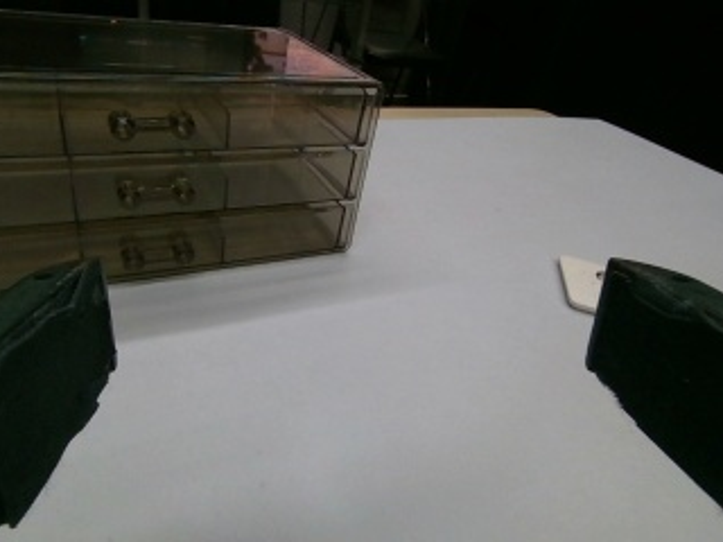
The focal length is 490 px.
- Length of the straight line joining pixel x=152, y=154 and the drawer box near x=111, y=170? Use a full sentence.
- Measured point to point, pixel x=152, y=154 and the drawer box near x=111, y=170 are 1.9 cm apart.
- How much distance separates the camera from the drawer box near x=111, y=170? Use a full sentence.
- The drawer box near x=111, y=170 lies at roughly 21.2 cm from the camera.
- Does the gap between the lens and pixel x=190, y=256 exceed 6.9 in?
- yes
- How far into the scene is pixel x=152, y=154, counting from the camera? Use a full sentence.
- In this image, the depth of pixel x=152, y=154 is roughly 21.6 cm.
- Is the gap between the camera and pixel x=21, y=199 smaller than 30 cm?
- yes
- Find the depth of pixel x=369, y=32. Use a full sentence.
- In this image, the depth of pixel x=369, y=32 is roughly 175.5 cm.
